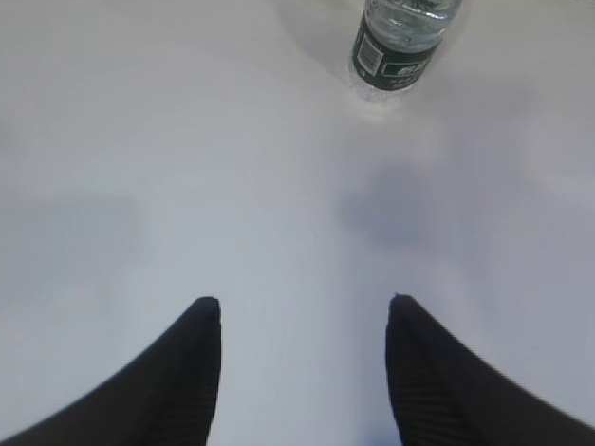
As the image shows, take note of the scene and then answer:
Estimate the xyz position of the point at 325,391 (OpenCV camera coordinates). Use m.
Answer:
(0.020, 0.123, 0.347)

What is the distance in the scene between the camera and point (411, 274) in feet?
1.206

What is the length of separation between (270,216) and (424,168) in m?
0.133

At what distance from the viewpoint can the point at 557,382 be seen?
14.11 inches

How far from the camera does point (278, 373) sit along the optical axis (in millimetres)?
348

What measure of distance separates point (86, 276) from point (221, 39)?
22.3cm

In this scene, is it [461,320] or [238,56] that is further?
[238,56]

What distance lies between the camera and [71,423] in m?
0.068

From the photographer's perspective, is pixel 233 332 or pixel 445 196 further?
pixel 445 196

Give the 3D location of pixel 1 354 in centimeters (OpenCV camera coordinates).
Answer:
(-21.2, 9.4, 34.0)

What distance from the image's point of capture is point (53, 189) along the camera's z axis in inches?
14.38

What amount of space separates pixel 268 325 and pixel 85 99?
0.772 ft

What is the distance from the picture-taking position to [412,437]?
102 mm

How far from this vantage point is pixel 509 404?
7.3cm

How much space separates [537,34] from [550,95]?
5.9cm

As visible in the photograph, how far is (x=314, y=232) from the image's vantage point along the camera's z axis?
0.370 metres

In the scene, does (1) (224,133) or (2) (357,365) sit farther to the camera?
(1) (224,133)

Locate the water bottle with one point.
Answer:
(402, 38)
